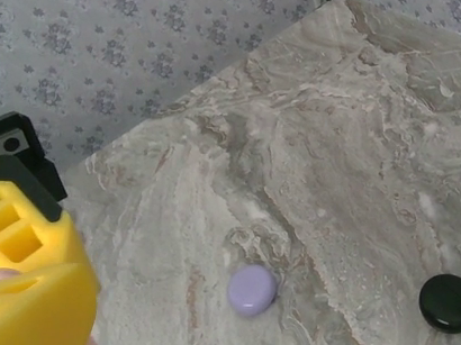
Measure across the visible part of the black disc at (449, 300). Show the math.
Physical span ≈ 4.7 cm
Opposite edges: (449, 274), (449, 333)
Apparent span = 333 - 274 = 59 px
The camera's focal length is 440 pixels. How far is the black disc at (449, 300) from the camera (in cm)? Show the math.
Distance from the camera = focal length · physical span / apparent span = 440 · 4.7 / 59 = 35.1 cm
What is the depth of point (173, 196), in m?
0.57
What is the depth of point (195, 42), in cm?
78.9
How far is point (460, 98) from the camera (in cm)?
56.4
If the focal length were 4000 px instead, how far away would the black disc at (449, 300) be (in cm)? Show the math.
Distance from the camera = focal length · physical span / apparent span = 4000 · 4.7 / 59 = 318.6 cm
